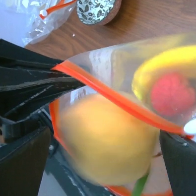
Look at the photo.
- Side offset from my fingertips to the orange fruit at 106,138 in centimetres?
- Right 0.2 cm
